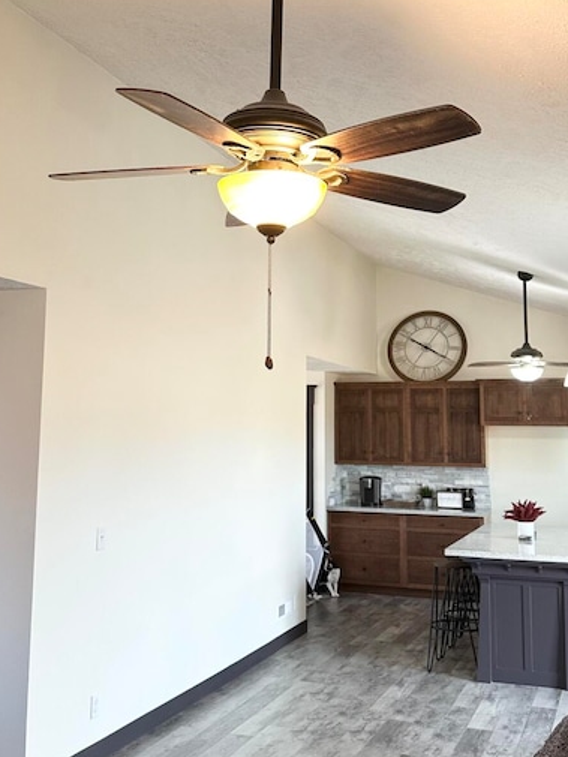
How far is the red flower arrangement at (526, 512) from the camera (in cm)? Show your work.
Edge pixels: (504, 512), (544, 511)
Actual size ≈ 28.8 cm
Apparent size = √((544 − 504)² + (512 − 511)²) = 40 px
Focal length ≈ 880 px
Depth = focal length × actual size ÷ apparent size = 880 × 28.8 ÷ 40 = 633.6 cm
